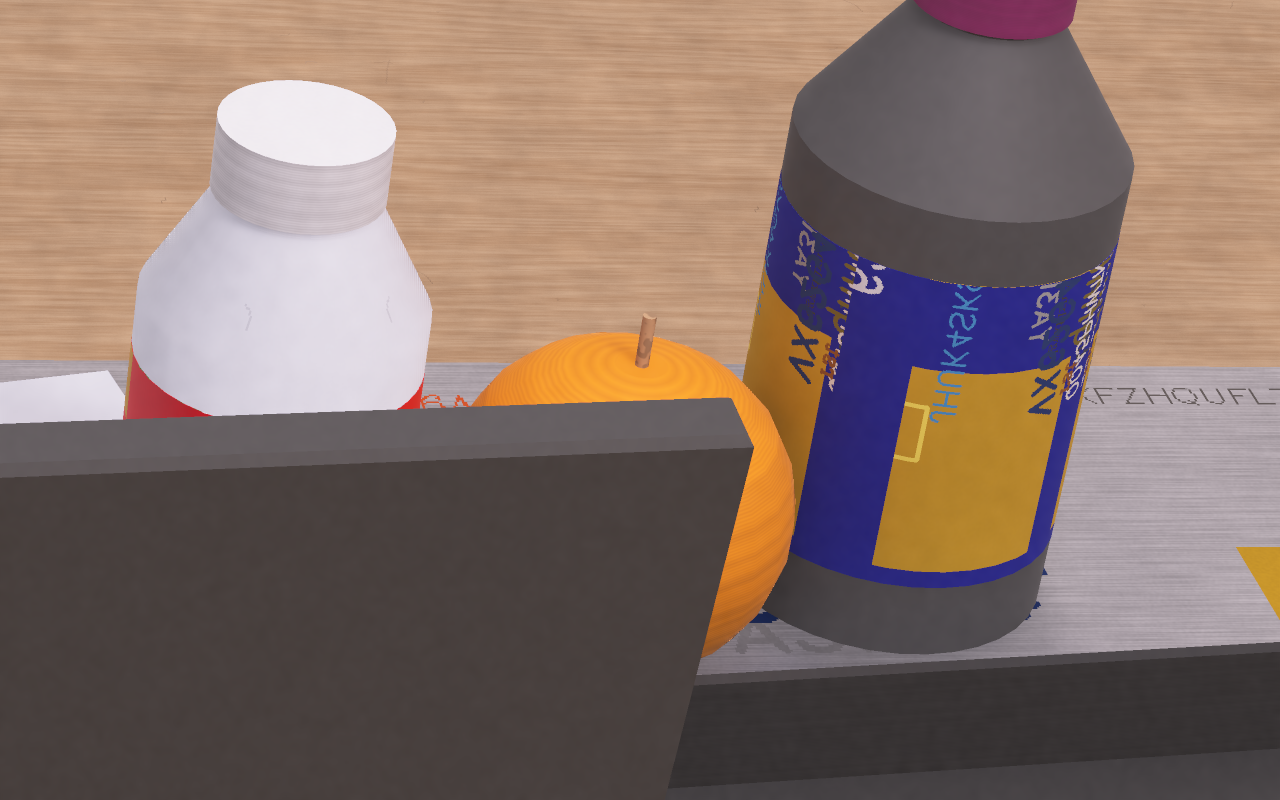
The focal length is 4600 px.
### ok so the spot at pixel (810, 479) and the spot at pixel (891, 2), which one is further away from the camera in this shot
Of the spot at pixel (810, 479) and the spot at pixel (891, 2), the one farther from the camera is the spot at pixel (891, 2).

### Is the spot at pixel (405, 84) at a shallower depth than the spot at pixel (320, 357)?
No.

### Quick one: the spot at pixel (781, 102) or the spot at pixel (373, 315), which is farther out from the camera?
Of the spot at pixel (373, 315) and the spot at pixel (781, 102), the one with the larger depth is the spot at pixel (781, 102).

